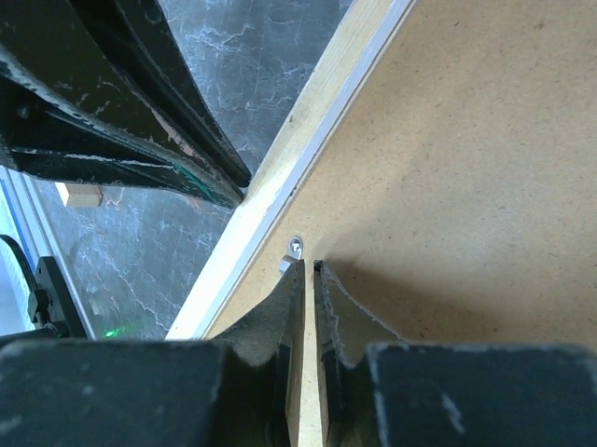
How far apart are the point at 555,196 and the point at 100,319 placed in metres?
0.324

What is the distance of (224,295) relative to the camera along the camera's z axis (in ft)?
0.622

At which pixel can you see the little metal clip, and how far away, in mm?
[295,247], 164 mm

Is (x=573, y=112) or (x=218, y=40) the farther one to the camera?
(x=218, y=40)

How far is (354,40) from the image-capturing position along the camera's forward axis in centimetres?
13.3

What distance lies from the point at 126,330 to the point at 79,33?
244 mm

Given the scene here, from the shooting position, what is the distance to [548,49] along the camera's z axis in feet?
0.335

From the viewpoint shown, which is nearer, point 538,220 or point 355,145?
point 538,220

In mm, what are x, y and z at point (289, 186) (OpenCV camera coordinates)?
(-3, -15, 159)

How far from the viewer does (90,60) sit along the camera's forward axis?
0.096 meters

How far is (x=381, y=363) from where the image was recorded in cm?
3.3

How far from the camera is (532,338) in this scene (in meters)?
0.105

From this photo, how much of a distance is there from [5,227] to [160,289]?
1.197 ft

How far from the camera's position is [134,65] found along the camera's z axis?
0.115 metres

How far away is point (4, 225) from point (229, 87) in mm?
445

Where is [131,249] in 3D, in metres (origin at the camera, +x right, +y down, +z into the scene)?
(-0.116, 0.018, 0.283)

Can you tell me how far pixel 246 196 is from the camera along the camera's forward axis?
0.169 m

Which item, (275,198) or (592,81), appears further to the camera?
(275,198)
